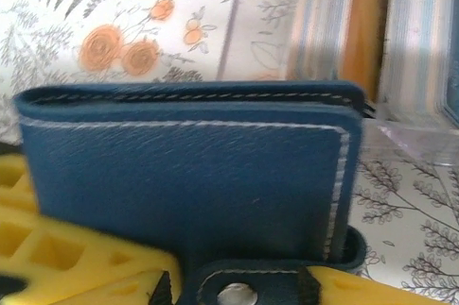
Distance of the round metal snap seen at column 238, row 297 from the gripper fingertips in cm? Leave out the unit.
0.4

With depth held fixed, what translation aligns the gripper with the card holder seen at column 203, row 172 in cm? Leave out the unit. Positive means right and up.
(-0.7, +3.3)

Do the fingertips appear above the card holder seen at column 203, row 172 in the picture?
no

